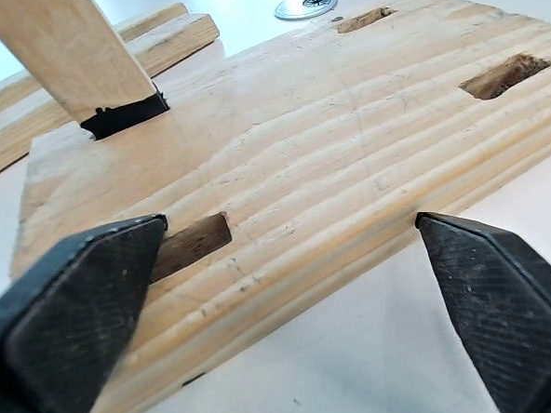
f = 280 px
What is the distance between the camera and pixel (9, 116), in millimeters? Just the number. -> 215
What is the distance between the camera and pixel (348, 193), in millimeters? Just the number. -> 97
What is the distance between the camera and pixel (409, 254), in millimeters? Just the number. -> 112
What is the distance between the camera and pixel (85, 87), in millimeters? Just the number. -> 145
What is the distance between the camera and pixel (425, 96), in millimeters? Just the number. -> 114
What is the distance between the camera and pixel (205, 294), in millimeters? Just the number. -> 82
